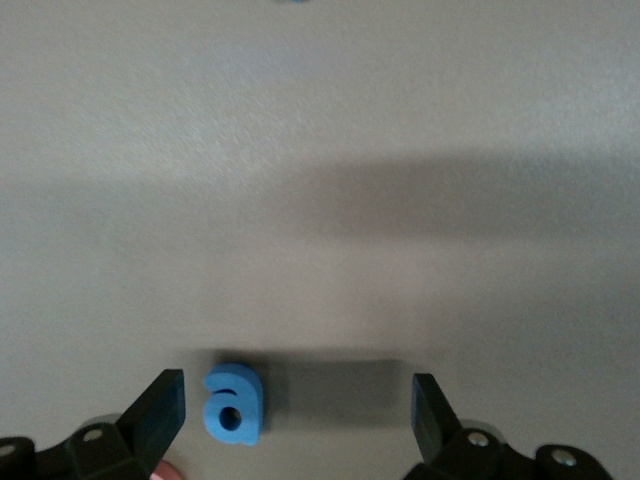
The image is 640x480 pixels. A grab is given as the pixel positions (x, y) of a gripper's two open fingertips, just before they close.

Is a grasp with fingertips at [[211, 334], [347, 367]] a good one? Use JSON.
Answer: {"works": false, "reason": "misses"}

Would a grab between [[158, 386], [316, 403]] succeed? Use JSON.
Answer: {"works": true}

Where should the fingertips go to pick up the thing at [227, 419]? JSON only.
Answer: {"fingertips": [[182, 393], [290, 404]]}

